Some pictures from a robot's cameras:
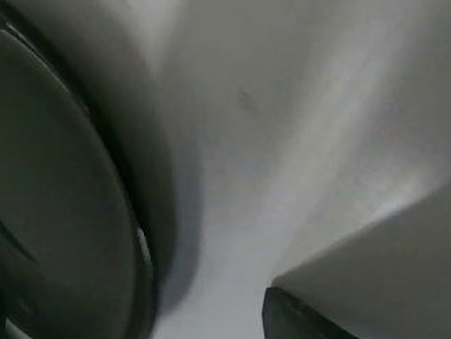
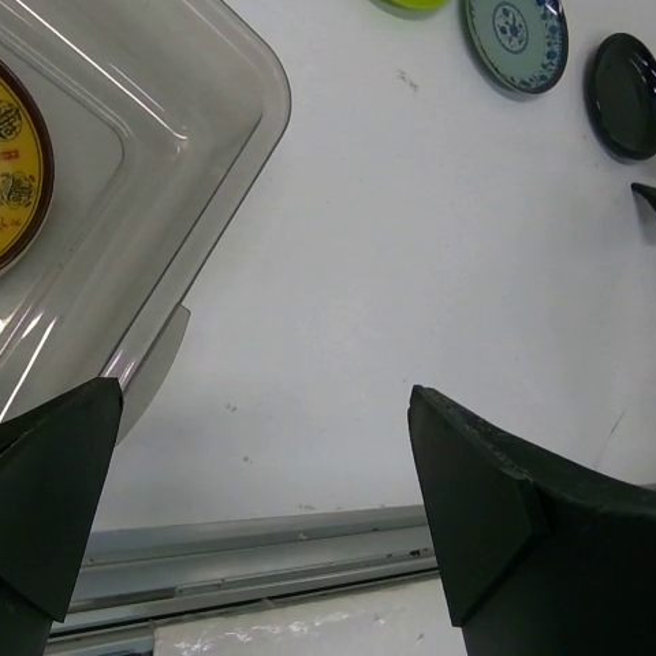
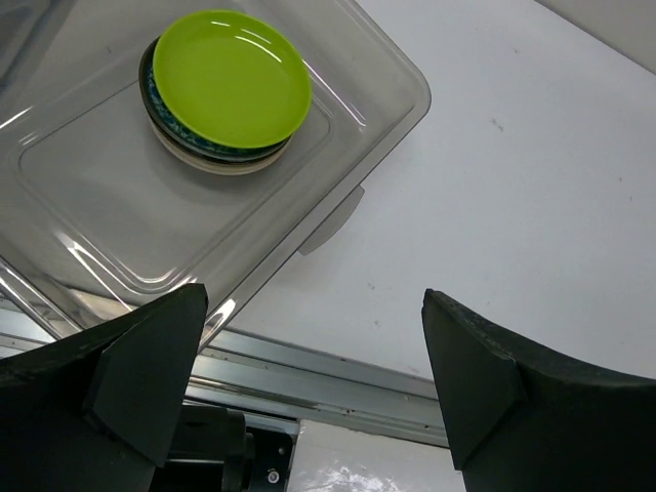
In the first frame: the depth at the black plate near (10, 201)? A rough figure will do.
Roughly 207 mm.
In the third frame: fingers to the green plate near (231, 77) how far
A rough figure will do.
Roughly 313 mm.
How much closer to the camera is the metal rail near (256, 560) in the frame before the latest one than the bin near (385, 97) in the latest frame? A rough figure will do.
128 mm.
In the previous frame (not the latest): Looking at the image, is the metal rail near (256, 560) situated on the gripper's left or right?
Left.
